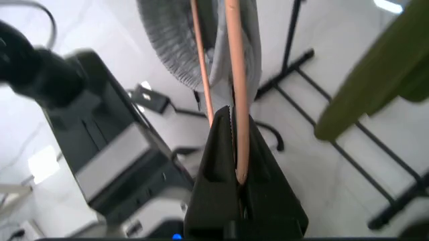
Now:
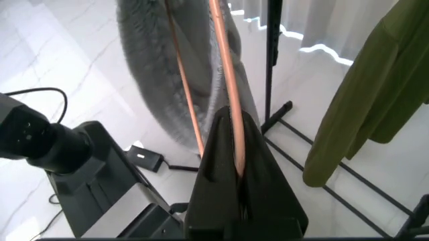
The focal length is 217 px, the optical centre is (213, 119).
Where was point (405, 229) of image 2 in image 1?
[409, 191]
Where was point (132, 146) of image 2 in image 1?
[139, 86]
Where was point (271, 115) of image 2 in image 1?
[289, 61]
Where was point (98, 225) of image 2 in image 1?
[94, 163]
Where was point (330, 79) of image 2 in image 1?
[363, 27]
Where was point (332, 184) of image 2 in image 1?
[343, 142]
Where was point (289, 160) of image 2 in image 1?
[302, 113]
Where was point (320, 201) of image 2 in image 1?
[326, 157]
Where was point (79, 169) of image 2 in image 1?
[73, 103]
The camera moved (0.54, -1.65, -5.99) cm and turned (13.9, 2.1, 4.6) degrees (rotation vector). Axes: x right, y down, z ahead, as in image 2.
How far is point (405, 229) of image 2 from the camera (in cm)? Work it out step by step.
Match in image 1: (409, 191)
Lens distortion: too large to triangulate
Depth ≈ 84.1 cm
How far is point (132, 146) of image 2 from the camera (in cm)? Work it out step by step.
Match in image 1: (139, 86)
Lens distortion: small
Corrected for the turn = (139, 86) rotated by (-13.9, -2.1, -4.6) degrees = (130, 145)
Disparity in x = 130 - 132 = -2 px, too small to triangulate
Depth ≈ 123.7 cm
